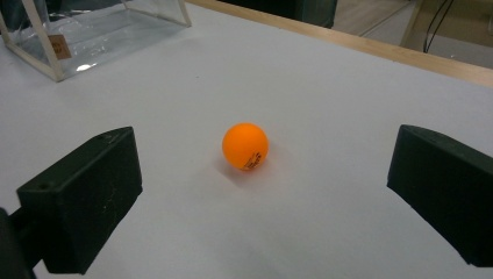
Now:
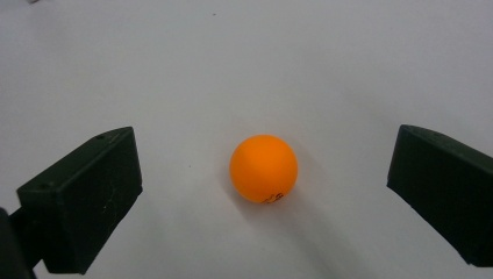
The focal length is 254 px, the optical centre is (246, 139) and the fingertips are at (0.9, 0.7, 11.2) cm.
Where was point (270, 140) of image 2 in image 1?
[247, 124]
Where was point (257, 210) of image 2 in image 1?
[246, 178]
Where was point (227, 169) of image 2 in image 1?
[220, 148]
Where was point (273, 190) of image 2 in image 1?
[253, 150]
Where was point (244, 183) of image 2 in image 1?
[232, 149]
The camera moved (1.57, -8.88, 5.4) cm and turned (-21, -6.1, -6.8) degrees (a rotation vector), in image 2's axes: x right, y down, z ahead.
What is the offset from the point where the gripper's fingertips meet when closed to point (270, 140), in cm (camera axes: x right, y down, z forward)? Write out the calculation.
In image 1: (247, 124)
Lens distortion: small
Corrected for the turn = (247, 124) rotated by (21, 6.1, 6.8) degrees = (284, 26)
Disparity in y = 26 - 140 = -114 px
Pixels from centre = 26 - 139 = -113 px
Depth = (focal length × move down - pixels from centre × move ahead) / disparity = (254 × (-8.88) - (-113) × 5.4) / (-114) = (-2255.52 - (-610.2)) / (-114) = -1645.32 / (-114) = 14.4 cm
Right of the camera = (x - centre x) × depth / focal length = (270 - 246) × 14.4 / 254 = 1.4 cm
Down from the camera = (y - centre y) × depth / focal length = (140 - 139) × 14.4 / 254 = 0.1 cm
Offset = (right, down, depth) - fingertips = (1.4, 0.1, 14.4) - (0.9, 0.7, 11.2) = (0.5, -0.6, 3.2) cm
Between the fingers? no
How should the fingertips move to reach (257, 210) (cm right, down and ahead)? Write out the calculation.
In image 1: (246, 178)
Lens distortion: small
Corrected for the turn = (246, 178) rotated by (21, 6.1, 6.8) degrees = (274, 85)
Disparity in y = 85 - 210 = -125 px
Pixels from centre = 85 - 139 = -54 px
Depth = (focal length × move down - pixels from centre × move ahead) / disparity = (254 × (-8.88) - (-54) × 5.4) / (-125) = (-2255.52 - (-291.6)) / (-125) = -1963.92 / (-125) = 15.7 cm
Right of the camera = (x - centre x) × depth / focal length = (257 - 246) × 15.7 / 254 = 0.7 cm
Down from the camera = (y - centre y) × depth / focal length = (210 - 139) × 15.7 / 254 = 4.4 cm
Offset = (right, down, depth) - fingertips = (0.7, 4.4, 15.7) - (0.9, 0.7, 11.2) = (-0.2, 3.7, 4.5) cm
Between the fingers? no
